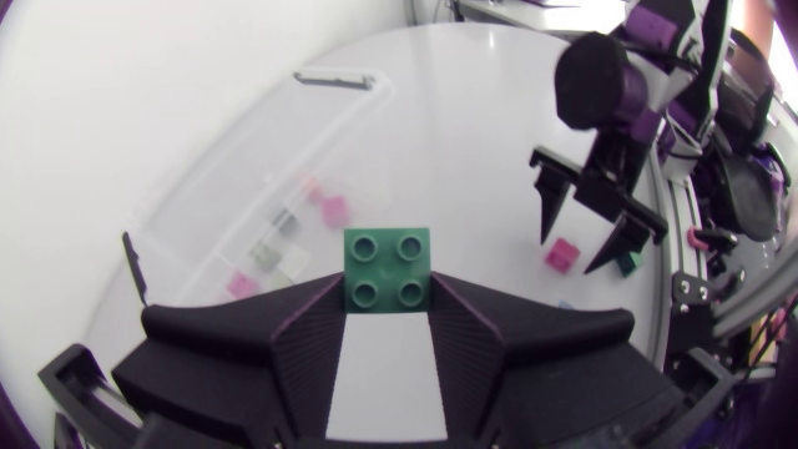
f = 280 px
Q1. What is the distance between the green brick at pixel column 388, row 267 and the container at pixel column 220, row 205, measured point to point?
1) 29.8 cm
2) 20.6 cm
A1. 1)

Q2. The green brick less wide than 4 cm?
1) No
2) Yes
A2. 2)

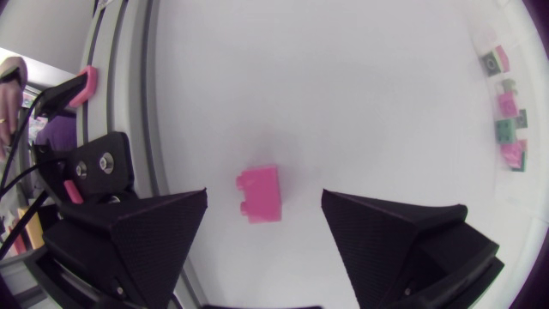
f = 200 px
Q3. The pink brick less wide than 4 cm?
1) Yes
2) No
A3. 1)

